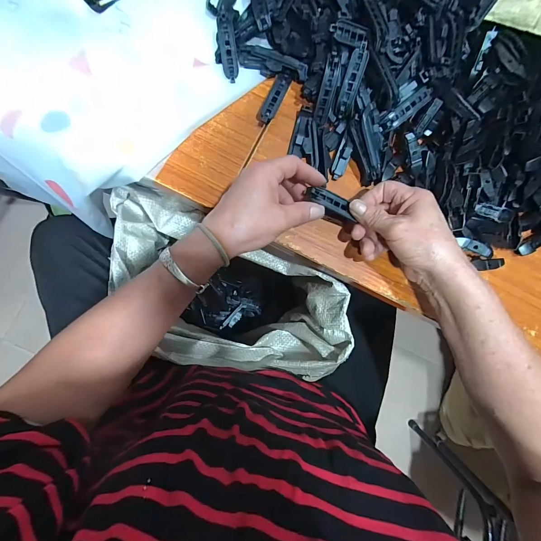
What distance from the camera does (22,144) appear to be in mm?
319

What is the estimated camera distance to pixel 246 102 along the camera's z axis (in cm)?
35.0

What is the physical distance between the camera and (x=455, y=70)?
1.157 feet

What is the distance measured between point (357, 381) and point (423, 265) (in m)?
0.233

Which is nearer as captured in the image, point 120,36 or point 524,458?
point 524,458

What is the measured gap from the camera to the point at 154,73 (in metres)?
0.323

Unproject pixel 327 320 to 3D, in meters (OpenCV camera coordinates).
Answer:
(0.080, 0.070, 0.387)

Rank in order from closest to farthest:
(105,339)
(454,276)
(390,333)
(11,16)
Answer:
1. (105,339)
2. (454,276)
3. (11,16)
4. (390,333)

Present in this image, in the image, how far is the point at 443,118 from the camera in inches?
13.94

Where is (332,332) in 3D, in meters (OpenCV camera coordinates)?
(0.086, 0.085, 0.384)

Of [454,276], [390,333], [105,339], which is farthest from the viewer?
[390,333]

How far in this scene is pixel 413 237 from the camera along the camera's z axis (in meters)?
0.271

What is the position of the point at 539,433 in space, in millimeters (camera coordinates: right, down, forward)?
(229, 139, 237)

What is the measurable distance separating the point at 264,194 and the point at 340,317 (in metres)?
0.200

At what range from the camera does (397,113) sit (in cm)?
33.9

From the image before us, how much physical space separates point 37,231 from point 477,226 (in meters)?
0.638

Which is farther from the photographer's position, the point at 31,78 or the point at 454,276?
the point at 31,78

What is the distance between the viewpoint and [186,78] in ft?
1.089

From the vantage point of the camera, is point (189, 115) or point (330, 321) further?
point (330, 321)

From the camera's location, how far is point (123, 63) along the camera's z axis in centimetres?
31.4

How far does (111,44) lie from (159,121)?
93 mm

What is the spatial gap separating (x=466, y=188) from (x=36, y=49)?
50.7cm

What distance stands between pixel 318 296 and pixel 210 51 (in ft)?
1.140
